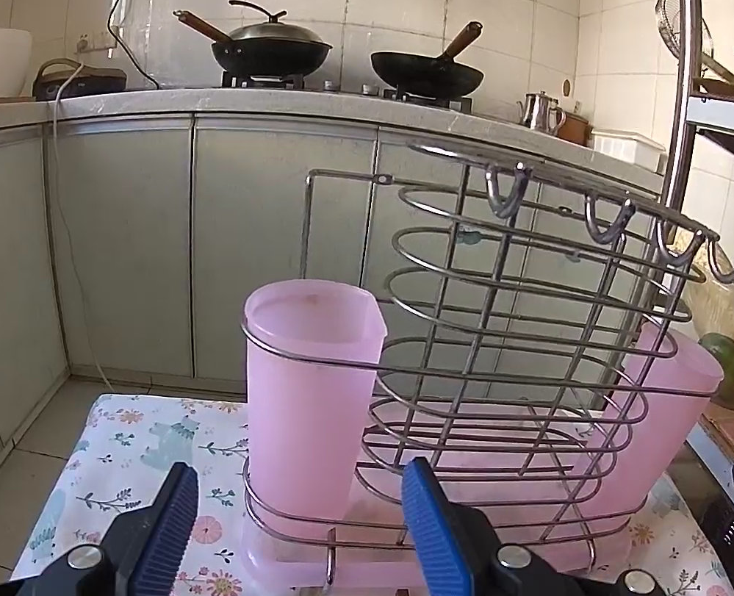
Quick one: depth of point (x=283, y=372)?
Around 170 millimetres.
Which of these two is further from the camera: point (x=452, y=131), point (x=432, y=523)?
Point (x=452, y=131).
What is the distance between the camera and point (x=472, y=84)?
Around 1127 millimetres.
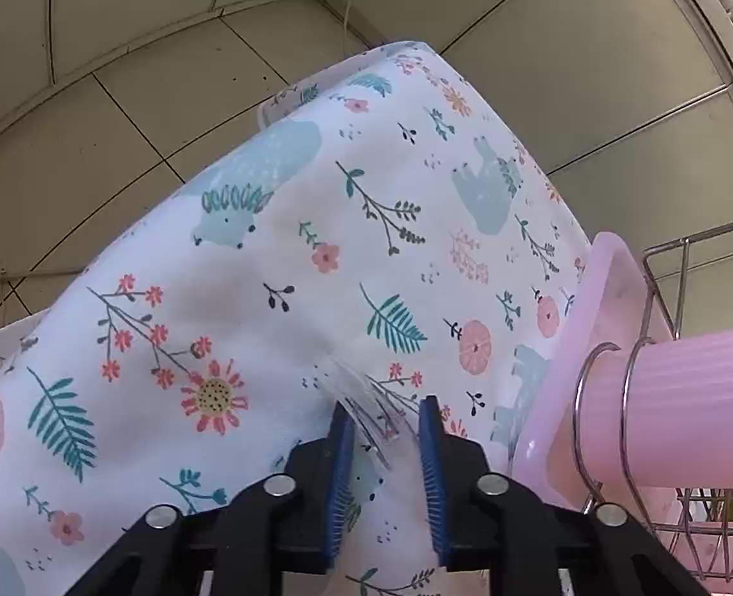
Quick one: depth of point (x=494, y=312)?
Around 170 millimetres.
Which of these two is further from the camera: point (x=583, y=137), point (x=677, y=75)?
Point (x=583, y=137).
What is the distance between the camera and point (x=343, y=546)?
Around 113 millimetres.
